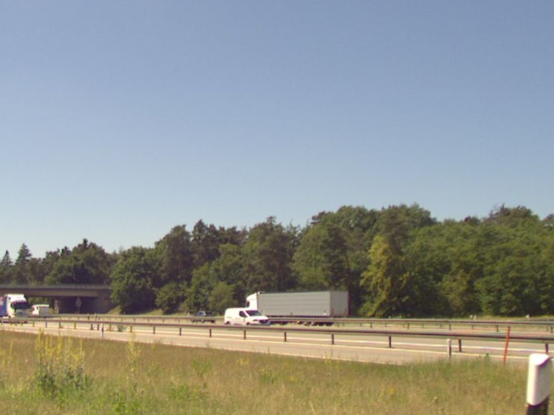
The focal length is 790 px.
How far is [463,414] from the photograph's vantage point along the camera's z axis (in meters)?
9.15

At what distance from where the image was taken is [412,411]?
30.6 ft

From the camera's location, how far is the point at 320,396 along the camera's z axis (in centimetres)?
1136

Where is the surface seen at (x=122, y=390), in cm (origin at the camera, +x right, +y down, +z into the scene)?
(-206, 241, 1039)

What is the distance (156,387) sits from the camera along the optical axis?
33.9 feet

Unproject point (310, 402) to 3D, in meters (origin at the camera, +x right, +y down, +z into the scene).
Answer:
(0.42, 2.44, 10.30)

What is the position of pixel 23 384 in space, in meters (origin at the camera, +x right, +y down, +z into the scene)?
(-3.27, 2.24, 9.74)

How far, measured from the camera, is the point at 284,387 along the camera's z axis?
39.8ft

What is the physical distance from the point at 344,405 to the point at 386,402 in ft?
2.17

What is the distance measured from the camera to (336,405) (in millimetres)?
10203

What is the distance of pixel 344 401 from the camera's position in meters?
10.4

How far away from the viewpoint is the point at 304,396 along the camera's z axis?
11132mm

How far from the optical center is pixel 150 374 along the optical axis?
41.5ft
